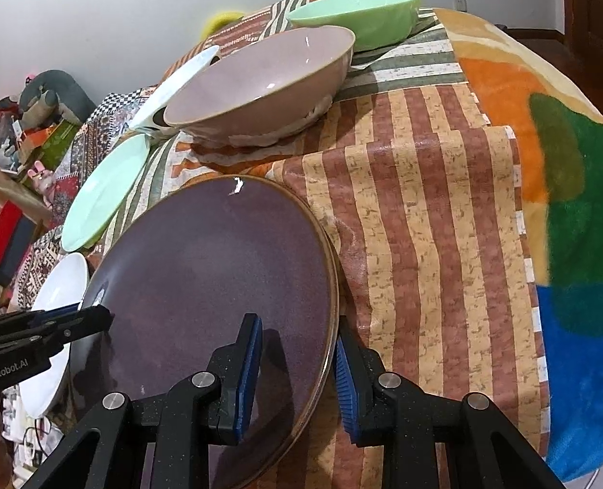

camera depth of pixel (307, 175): 6.1 in
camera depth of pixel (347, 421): 2.9 in
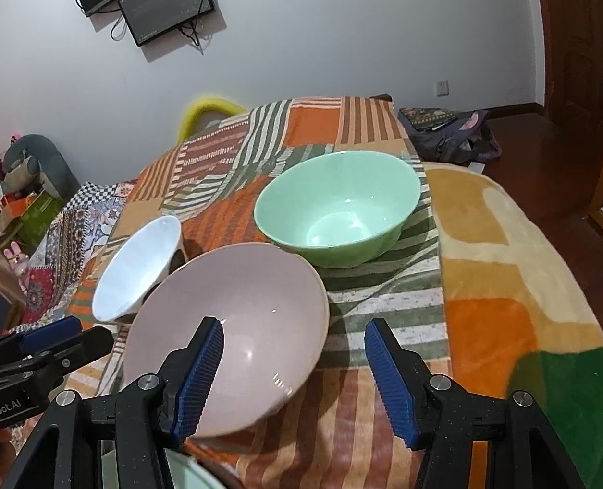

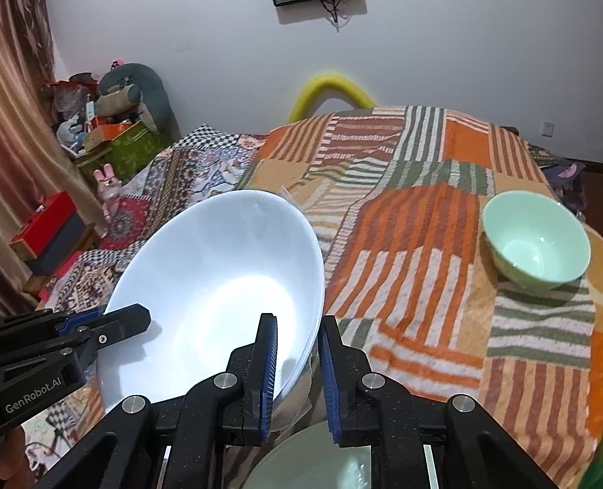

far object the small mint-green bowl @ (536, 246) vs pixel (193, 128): pixel (193, 128)
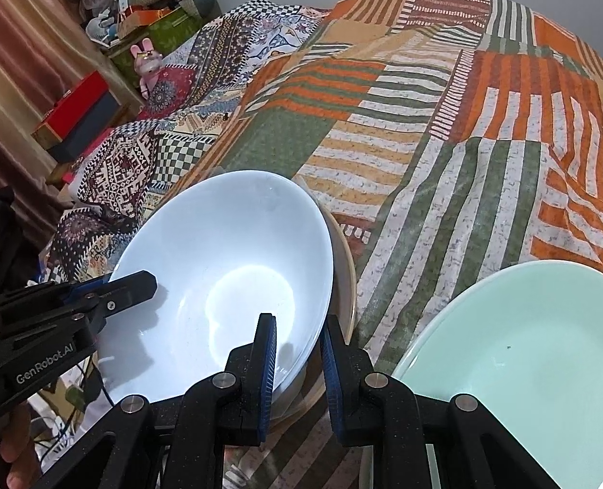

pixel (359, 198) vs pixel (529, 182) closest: pixel (529, 182)
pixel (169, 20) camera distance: 40.3 in
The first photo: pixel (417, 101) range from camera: 6.7 in
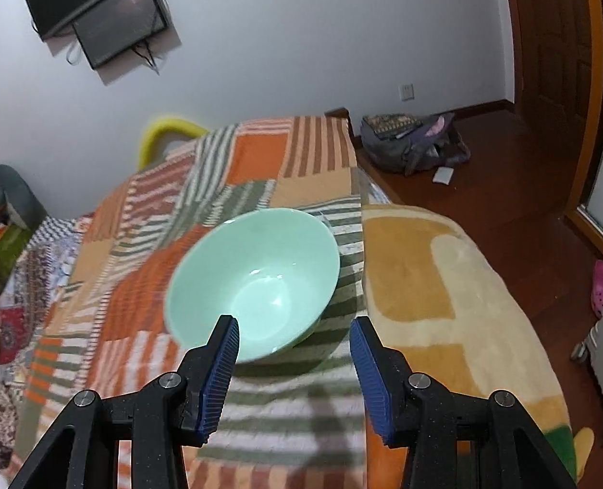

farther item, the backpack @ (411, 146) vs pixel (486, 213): the backpack @ (411, 146)
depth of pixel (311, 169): 19.2 in
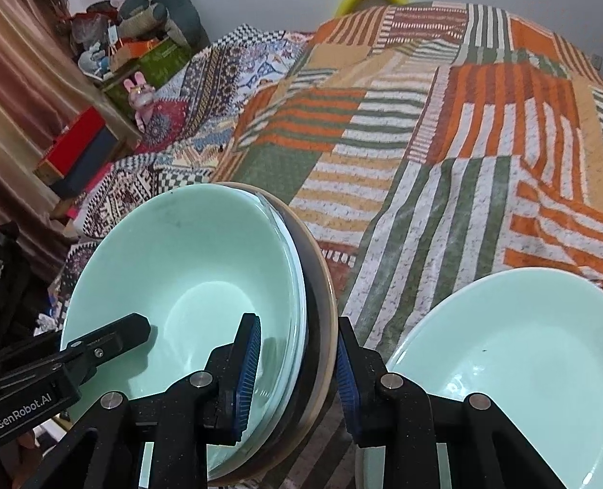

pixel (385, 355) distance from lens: 6.6 in
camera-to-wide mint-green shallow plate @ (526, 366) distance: 4.8 in
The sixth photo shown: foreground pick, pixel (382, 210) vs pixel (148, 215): pixel (148, 215)
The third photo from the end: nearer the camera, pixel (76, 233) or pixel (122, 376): pixel (122, 376)
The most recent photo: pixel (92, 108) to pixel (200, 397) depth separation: 27.0 in
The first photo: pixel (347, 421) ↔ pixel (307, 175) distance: 4.7 in
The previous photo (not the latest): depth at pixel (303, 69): 48.9 in
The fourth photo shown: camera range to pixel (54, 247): 18.6 in
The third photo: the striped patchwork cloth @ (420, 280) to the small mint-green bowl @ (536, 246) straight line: 6.9 in
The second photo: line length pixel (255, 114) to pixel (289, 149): 9.5 in
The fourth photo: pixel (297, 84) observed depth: 11.9 in
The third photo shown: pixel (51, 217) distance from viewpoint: 30.1 in
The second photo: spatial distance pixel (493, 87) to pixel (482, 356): 76.7 in
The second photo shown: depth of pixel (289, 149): 19.9 in
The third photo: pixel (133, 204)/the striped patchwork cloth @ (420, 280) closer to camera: the striped patchwork cloth @ (420, 280)
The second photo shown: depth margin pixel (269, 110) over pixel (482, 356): 19.7 in
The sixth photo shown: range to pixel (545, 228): 6.0 in
